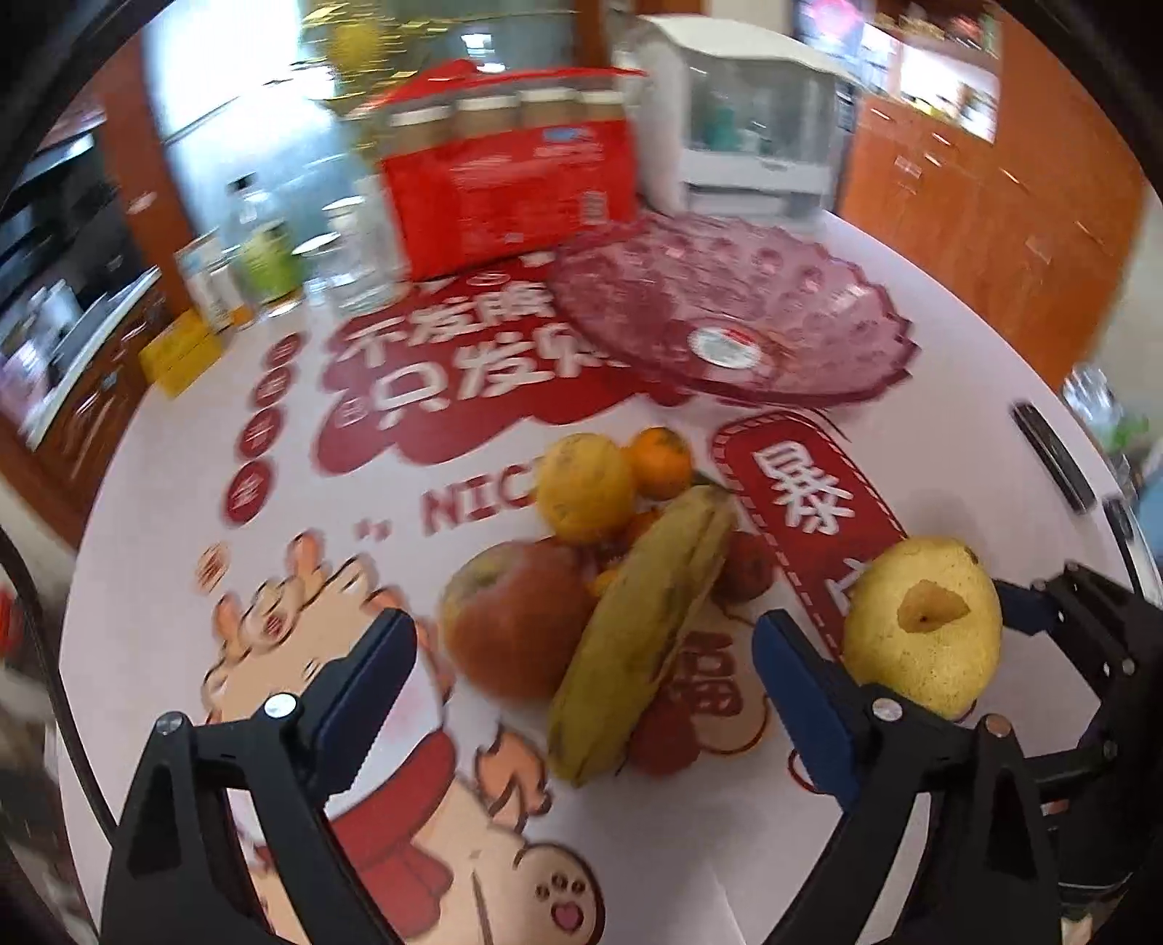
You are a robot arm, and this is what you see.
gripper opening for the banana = 34 mm.
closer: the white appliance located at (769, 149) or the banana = The banana.
